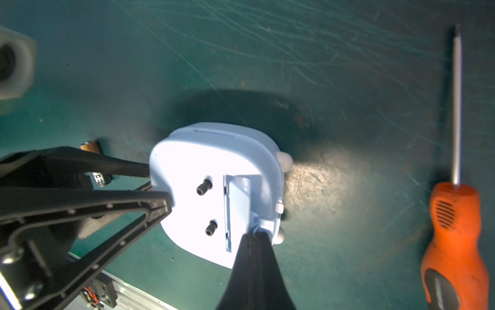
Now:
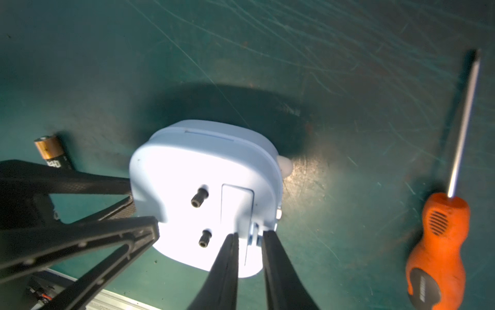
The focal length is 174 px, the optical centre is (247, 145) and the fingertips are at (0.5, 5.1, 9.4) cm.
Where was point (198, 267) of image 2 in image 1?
[207, 259]
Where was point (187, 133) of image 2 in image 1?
[196, 131]
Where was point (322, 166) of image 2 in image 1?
[316, 157]
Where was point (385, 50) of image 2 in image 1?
[361, 38]
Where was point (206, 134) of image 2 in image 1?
[211, 132]
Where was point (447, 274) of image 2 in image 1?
[463, 275]
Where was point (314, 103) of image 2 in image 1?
[301, 95]
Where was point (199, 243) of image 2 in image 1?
[205, 232]
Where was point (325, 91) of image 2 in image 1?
[309, 83]
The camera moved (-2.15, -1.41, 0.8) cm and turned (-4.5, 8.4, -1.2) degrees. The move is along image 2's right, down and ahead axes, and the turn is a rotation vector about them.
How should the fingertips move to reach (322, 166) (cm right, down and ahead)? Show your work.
Same point in image 1: (316, 157)
Lens distortion: small
Without the rotation = (316, 157) rotated by (4.5, -8.4, 1.2) degrees = (288, 144)
Disparity in x = 288 - 322 = -34 px
Pixels from centre = 288 - 247 = 41 px
Depth = (focal length * move right - pixels from centre * move ahead) / disparity = (174 * (-2.15) - 41 * 0.8) / (-34) = (-374.1 - 32.8) / (-34) = -406.9 / (-34) = 12.0 cm
Right of the camera: about 5.2 cm
Down from the camera: about 1.3 cm
Offset = (right, down, depth) - fingertips = (5.2, 1.3, 12.0) - (0.5, 5.1, 9.4) = (4.7, -3.8, 2.6) cm
Between the fingers? no
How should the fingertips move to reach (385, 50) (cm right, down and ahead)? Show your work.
Same point in image 1: (361, 38)
Lens distortion: small
Without the rotation = (361, 38) rotated by (4.5, -8.4, 1.2) degrees = (334, 30)
Disparity in x = 334 - 385 = -51 px
Pixels from centre = 334 - 247 = 87 px
Depth = (focal length * move right - pixels from centre * move ahead) / disparity = (174 * (-2.15) - 87 * 0.8) / (-51) = (-374.1 - 69.6) / (-51) = -443.7 / (-51) = 8.7 cm
Right of the camera: about 6.9 cm
Down from the camera: about -4.4 cm
Offset = (right, down, depth) - fingertips = (6.9, -4.4, 8.7) - (0.5, 5.1, 9.4) = (6.4, -9.5, -0.7) cm
Between the fingers? no
